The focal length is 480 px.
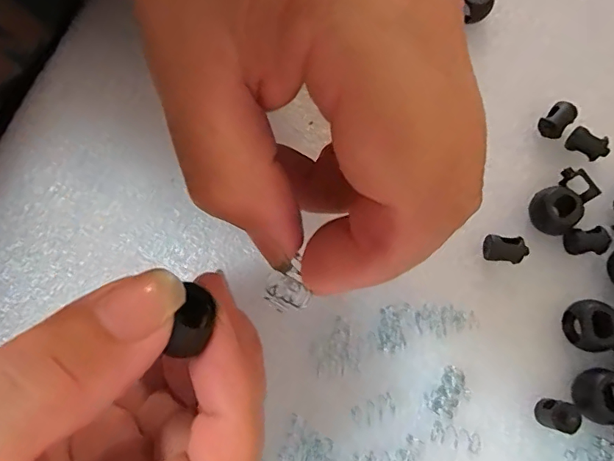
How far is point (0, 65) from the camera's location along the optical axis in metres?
0.18

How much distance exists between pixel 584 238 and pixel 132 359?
0.532 feet

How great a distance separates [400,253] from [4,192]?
16.6 centimetres

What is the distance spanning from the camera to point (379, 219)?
0.304 feet

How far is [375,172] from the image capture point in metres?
0.09

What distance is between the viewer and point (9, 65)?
0.18 metres

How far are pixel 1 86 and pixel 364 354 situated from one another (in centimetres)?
17.1

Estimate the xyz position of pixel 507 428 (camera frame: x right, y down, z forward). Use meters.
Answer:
(0.070, 0.069, 0.168)

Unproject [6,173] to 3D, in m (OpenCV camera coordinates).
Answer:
(-0.120, -0.023, 0.187)

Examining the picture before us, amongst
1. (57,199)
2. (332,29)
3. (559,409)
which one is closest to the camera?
(332,29)

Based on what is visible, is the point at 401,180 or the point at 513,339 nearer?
the point at 401,180

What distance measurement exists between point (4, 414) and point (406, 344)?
125 millimetres

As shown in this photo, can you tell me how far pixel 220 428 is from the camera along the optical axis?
10.8 cm

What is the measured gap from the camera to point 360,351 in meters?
0.17

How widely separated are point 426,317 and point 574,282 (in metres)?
0.06

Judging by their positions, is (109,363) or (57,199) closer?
(109,363)

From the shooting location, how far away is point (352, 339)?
6.72 inches

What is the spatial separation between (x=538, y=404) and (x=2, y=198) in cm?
21.4

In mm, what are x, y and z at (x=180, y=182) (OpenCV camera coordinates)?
(-50, -19, 187)

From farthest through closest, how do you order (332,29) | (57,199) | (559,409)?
1. (57,199)
2. (559,409)
3. (332,29)

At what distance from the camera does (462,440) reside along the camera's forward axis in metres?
0.17

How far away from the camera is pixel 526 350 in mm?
178
